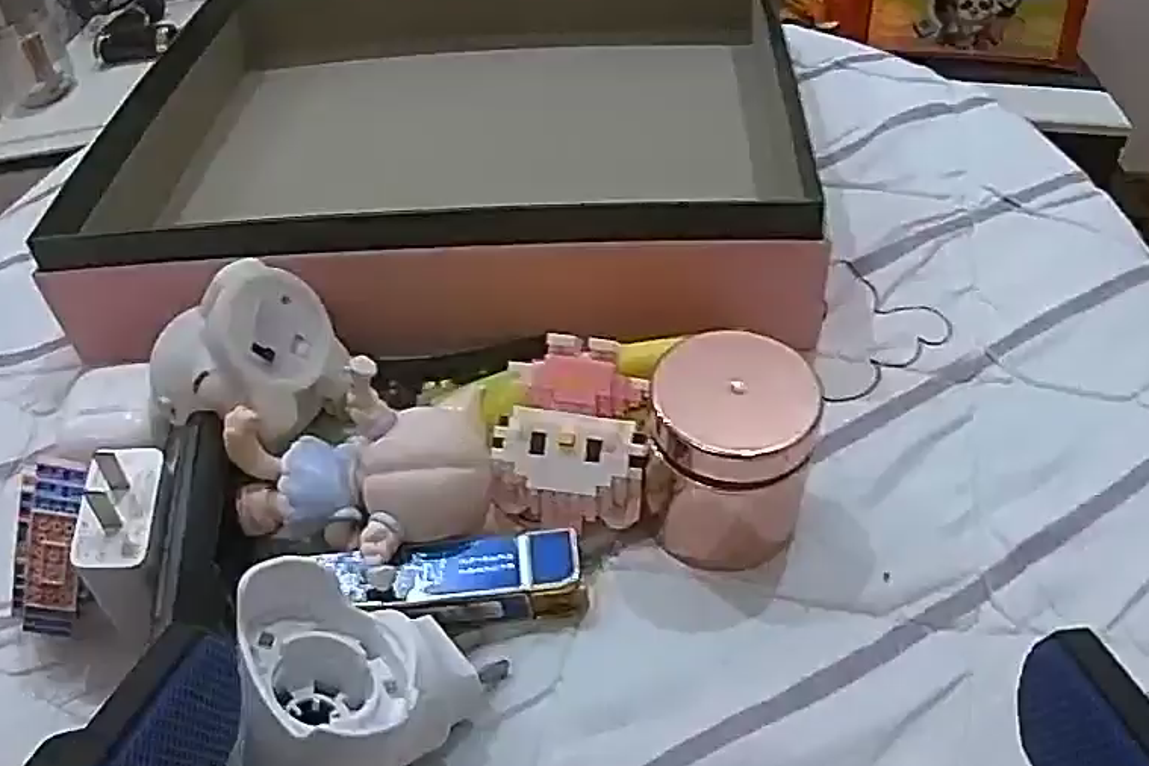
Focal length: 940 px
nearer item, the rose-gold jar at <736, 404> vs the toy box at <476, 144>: rose-gold jar
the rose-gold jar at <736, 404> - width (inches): 1.6
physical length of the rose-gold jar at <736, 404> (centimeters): 6.5
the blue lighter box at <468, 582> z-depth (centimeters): 24.5
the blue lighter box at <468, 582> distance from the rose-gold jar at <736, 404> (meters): 0.085
